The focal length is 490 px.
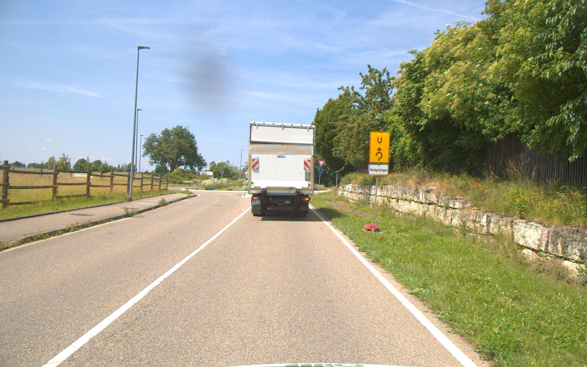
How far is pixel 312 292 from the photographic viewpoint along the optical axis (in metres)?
6.97

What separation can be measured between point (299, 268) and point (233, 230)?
22.5 feet

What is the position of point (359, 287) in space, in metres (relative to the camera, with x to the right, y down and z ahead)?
(0.93, 1.53, 7.43)

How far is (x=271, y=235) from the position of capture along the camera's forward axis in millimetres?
14179

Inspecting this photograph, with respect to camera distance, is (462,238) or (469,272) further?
(462,238)

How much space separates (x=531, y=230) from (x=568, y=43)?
11.7 ft

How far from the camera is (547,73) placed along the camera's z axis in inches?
312

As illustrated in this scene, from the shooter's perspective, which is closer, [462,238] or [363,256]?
[363,256]

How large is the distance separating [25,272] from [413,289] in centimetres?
606

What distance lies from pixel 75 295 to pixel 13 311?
908mm

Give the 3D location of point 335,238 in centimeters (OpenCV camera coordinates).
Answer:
(104, 153, 1373)

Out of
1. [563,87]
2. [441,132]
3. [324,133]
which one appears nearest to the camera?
[563,87]

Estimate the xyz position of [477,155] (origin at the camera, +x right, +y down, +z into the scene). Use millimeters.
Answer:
(6553, -862, 18103)

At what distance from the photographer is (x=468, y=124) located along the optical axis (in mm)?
15501

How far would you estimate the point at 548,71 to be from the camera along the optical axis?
7.86m

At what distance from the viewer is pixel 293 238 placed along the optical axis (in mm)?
13581

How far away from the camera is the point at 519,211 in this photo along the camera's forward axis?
10.9 metres

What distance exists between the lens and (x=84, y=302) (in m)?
6.19

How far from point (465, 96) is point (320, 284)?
384 inches

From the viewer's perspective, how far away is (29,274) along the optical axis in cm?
780

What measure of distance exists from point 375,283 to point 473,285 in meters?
1.42

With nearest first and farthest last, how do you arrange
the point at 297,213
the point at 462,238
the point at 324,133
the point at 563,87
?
1. the point at 563,87
2. the point at 462,238
3. the point at 297,213
4. the point at 324,133
